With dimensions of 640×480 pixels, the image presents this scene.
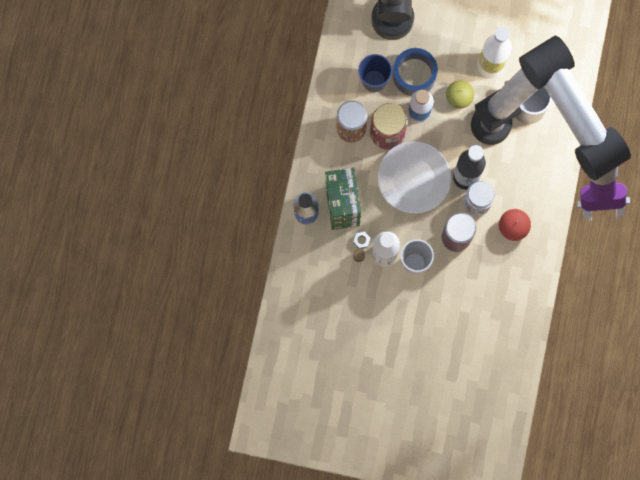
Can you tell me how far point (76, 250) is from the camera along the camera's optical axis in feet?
13.36

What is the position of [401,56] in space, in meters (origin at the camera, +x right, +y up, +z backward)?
(0.181, 0.408, -3.240)

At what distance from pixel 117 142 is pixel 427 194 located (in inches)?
48.01

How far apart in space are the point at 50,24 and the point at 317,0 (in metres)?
0.77

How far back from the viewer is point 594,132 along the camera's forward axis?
2601mm

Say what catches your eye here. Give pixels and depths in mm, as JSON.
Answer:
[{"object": "plate", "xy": [414, 177], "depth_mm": 3237}, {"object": "bottle", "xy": [469, 167], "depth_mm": 3072}]

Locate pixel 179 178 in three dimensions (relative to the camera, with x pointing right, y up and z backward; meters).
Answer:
(-0.396, 0.173, -4.104)

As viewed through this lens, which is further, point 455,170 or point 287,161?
point 287,161

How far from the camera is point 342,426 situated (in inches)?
123.92

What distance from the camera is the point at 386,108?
3.14 meters

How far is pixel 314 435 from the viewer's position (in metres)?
3.15

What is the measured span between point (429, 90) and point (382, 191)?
260 mm

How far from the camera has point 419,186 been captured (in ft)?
10.61

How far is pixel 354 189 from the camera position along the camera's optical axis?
308.1cm

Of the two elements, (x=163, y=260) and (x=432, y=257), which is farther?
(x=163, y=260)

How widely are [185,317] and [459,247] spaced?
1131 mm

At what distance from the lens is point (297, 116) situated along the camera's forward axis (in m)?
4.13
